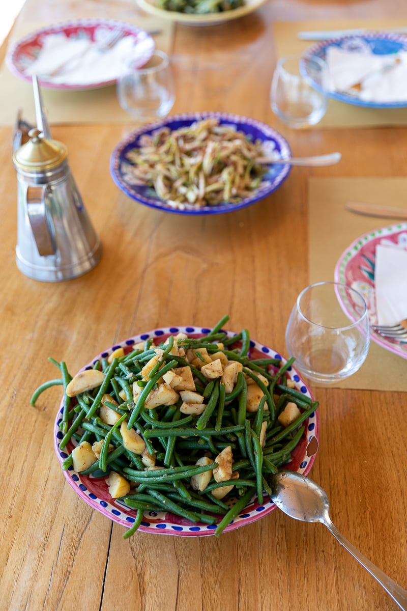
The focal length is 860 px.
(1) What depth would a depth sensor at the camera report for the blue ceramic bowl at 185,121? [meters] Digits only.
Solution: 1.34
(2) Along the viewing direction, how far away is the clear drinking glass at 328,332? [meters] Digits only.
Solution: 0.98
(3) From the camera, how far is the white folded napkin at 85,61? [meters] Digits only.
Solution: 1.53
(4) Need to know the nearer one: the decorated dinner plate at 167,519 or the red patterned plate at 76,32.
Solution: decorated dinner plate
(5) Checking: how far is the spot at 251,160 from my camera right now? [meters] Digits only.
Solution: 1.24
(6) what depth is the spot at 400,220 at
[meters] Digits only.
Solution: 1.19
